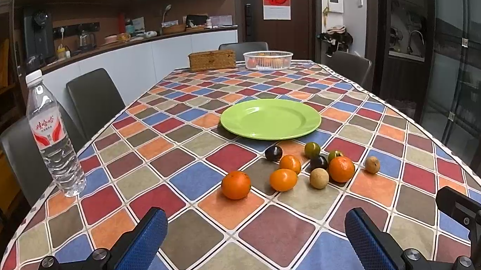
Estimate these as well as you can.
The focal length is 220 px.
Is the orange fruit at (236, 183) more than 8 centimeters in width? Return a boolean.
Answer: false
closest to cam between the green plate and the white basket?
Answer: the green plate
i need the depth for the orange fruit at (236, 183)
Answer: about 27.0 centimeters
